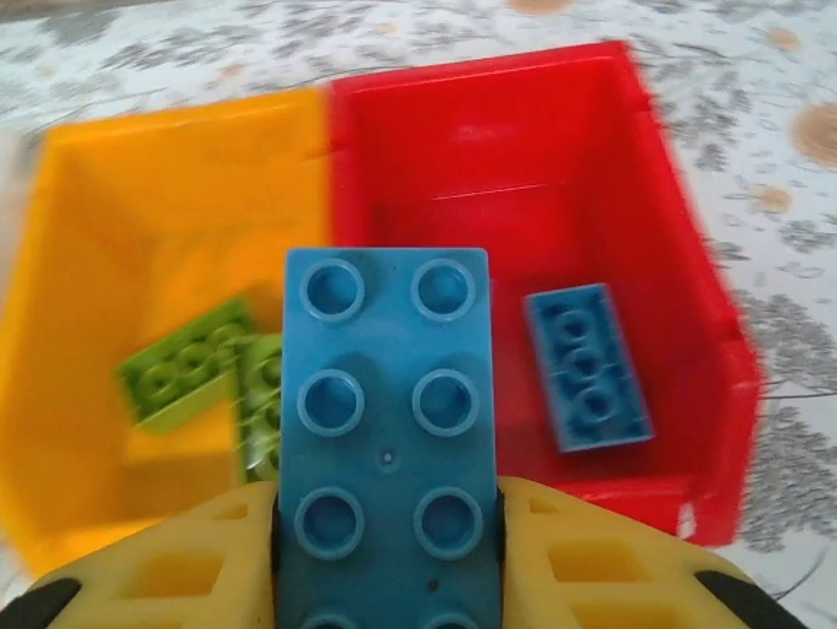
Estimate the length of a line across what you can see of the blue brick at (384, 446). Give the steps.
Real span ~ 3.1 cm
Opposite edges: (281, 446), (494, 446)
Span in the image = 494 - 281 = 213 px
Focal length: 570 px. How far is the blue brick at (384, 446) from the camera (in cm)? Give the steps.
Distance from the camera = focal length * real span / span in the image = 570 * 3.1 / 213 = 8.3 cm
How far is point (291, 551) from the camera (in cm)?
8.0
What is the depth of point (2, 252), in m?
0.220
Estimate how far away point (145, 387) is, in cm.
23.8
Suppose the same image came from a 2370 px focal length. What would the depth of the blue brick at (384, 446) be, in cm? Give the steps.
Distance from the camera = focal length * real span / span in the image = 2370 * 3.1 / 213 = 34.5 cm
